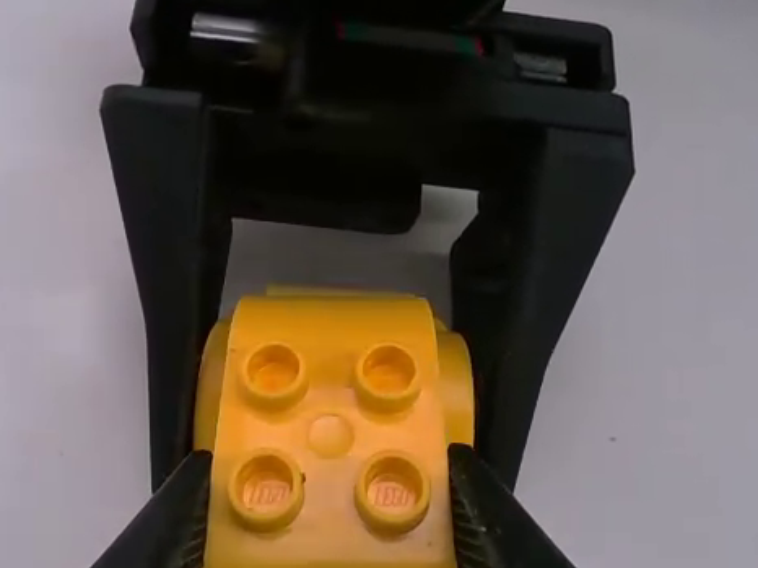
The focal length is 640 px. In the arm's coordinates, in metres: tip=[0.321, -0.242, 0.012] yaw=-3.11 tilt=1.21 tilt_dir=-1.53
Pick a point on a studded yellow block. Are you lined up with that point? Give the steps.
Studded yellow block: pixel (331, 436)
Spot straight below the gripper: (336, 484)
Gap right in the image ≈ -0.001 m
Gap up in the image ≈ 0.001 m
Image right, in the arm's axes = (cos(yaw), sin(yaw)) = (cos(-3.11), sin(-3.11)) = (-1.000, -0.032)
Image up, in the arm's axes = (-sin(yaw), cos(yaw)) = (0.032, -1.000)
Move = gap right × image right + gap up × image up = -0.001 × (-1.000, -0.032) + 0.001 × (0.032, -1.000) = (0.001, -0.001) m
Target = tip + move = (0.321, -0.242) + (0.001, -0.001) = (0.322, -0.243) m
Length of the move = √(0.001² + (-0.001)²) = 0.001 m
Lined up (within 0.02 m)? 0.001 < 0.02, so yes
